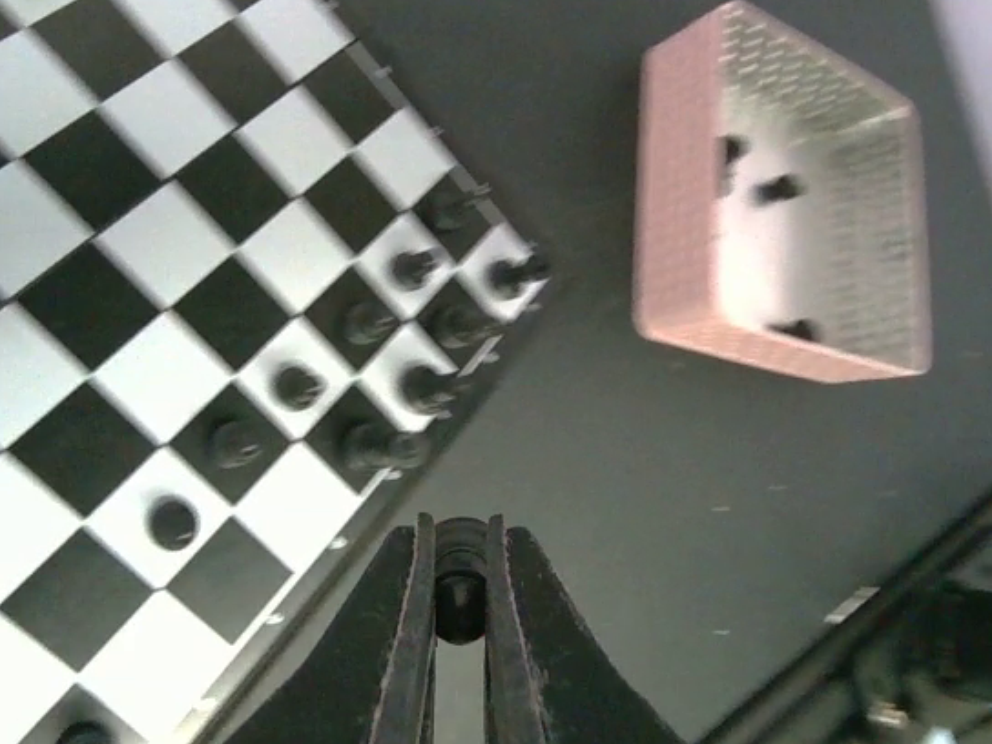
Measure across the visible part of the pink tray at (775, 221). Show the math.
Physical size: about 18.8 cm
Edge pixels: (782, 22), (782, 372)
Apparent size = 372 - 22 = 350 px
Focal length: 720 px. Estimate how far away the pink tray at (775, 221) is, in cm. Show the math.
Distance = focal length * physical size / apparent size = 720 * 18.8 / 350 = 38.7 cm
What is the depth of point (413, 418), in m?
0.27
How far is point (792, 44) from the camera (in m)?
0.39
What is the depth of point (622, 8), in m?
0.39
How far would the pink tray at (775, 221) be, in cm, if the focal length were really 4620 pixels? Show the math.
Distance = focal length * physical size / apparent size = 4620 * 18.8 / 350 = 248.2 cm
